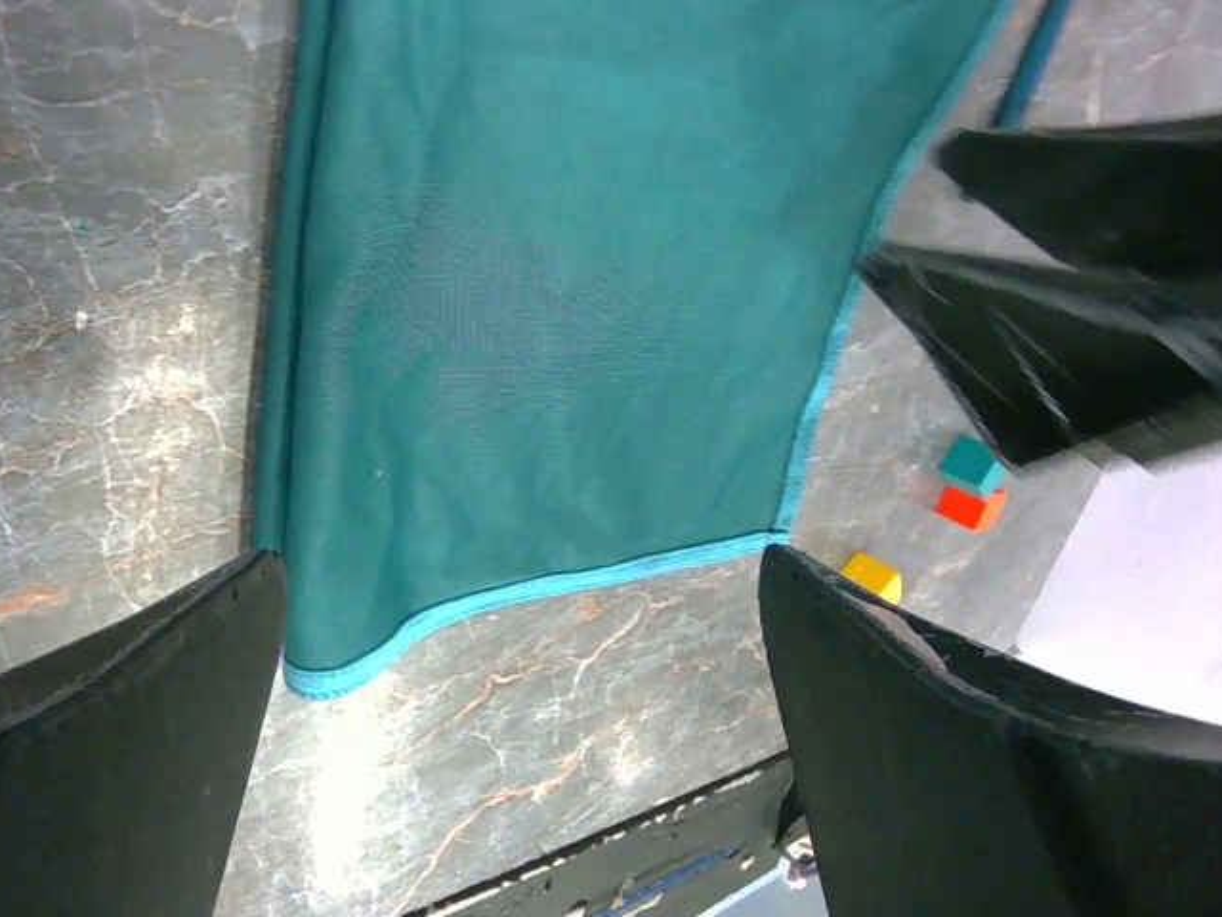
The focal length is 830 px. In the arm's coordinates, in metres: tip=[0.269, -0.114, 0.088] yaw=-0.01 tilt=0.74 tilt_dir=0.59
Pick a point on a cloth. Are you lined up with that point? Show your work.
Cloth: pixel (590, 176)
Where the gripper would land if it went straight down: (322, 411)
Gap right in the picture ≈ 0.086 m
Gap up in the picture ≈ 0.048 m
Picture right, in the arm's axes = (cos(yaw), sin(yaw)) = (cos(-0.01), sin(-0.01)) = (1.000, -0.010)
Picture up, in the arm's axes = (-sin(yaw), cos(yaw)) = (0.010, 1.000)
Move = gap right × picture right + gap up × picture up = 0.086 × (1.000, -0.010) + 0.048 × (0.010, 1.000) = (0.086, 0.047) m
New position = tip + move = (0.269, -0.114) + (0.086, 0.047) = (0.355, -0.067) m
Distance to move = √(0.086² + 0.047²) = 0.098 m
Lined up (within 0.02 m)? 0.098 ≥ 0.02, so no
